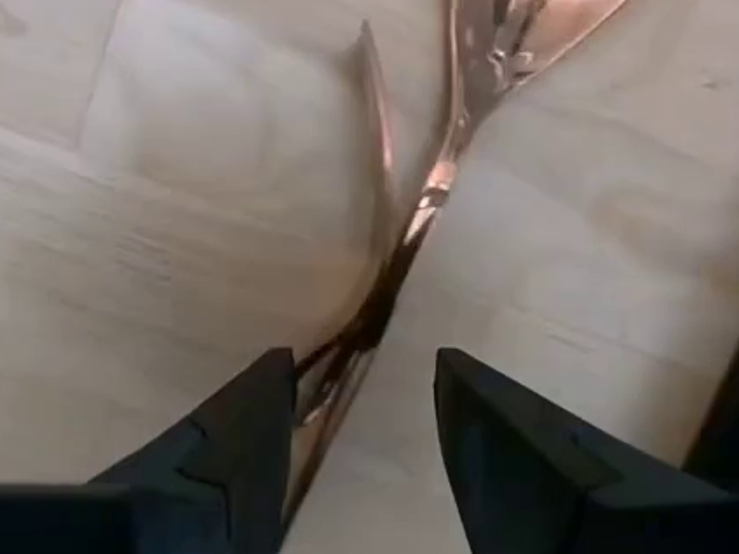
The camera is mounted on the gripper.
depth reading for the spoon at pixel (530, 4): 11.1 centimetres
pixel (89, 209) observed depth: 10.0 centimetres
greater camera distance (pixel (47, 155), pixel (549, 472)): pixel (47, 155)
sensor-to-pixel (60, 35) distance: 9.4 centimetres
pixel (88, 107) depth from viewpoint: 9.7 centimetres
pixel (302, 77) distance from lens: 10.4 centimetres
